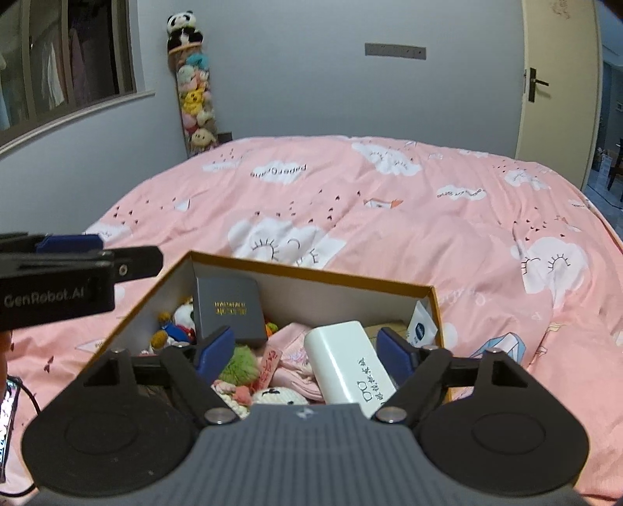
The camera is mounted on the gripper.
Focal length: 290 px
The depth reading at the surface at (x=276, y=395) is 24 centimetres.
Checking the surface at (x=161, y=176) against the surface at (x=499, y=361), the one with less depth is the surface at (x=499, y=361).
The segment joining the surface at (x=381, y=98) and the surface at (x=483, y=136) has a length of 78 centimetres.
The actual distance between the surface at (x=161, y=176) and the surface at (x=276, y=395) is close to 92 centimetres.
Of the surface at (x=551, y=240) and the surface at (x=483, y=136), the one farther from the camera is the surface at (x=483, y=136).
